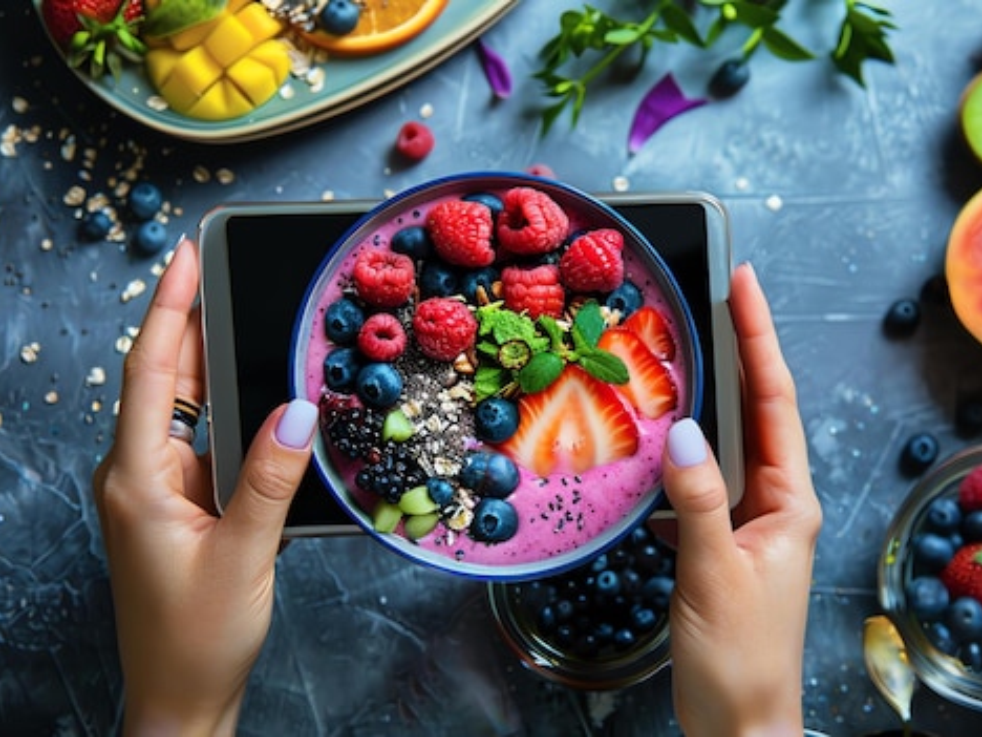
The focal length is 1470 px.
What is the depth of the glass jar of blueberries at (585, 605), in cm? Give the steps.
Edges: (487, 595), (671, 595)
Real size: about 7.5 cm
Size in pixels = 671 - 487 = 184 px
Depth = focal length * real size / size in pixels = 1470 * 7.5 / 184 = 59.9 cm
